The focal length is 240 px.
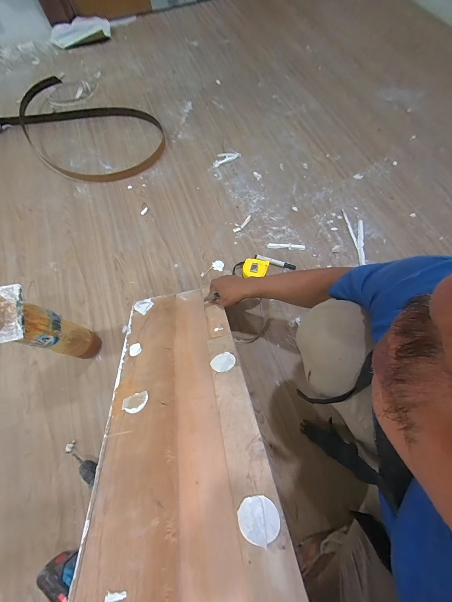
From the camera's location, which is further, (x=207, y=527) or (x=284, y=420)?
(x=284, y=420)

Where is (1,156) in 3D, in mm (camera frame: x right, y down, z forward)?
(-1021, -658, 1092)

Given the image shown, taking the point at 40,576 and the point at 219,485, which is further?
the point at 40,576

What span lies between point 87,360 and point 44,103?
1.262 metres

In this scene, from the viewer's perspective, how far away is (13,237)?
0.897 metres

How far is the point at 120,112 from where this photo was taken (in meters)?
1.123

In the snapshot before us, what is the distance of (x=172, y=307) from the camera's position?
715 millimetres

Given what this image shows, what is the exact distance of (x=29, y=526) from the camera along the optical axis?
0.569 m

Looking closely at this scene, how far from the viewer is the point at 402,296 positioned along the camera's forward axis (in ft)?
0.882

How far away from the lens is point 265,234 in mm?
865

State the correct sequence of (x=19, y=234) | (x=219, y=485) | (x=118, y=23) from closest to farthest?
(x=219, y=485), (x=19, y=234), (x=118, y=23)

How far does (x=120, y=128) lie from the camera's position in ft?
3.571

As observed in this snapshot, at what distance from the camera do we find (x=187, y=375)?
51.2cm

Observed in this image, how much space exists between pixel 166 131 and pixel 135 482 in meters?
1.242

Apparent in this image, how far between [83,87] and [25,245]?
2.919ft

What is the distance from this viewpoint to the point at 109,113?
112.4 centimetres

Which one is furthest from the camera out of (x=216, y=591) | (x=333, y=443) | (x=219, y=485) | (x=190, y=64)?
(x=190, y=64)

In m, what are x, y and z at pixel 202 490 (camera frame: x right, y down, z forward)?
(-0.035, 0.278, 0.352)

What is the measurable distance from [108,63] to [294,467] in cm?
193.7

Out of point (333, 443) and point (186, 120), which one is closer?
point (333, 443)

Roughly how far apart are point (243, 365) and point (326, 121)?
1.161m

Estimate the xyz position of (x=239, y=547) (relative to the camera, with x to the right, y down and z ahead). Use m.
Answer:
(0.016, 0.304, 0.296)

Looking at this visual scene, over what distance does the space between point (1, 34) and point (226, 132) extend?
1420 mm
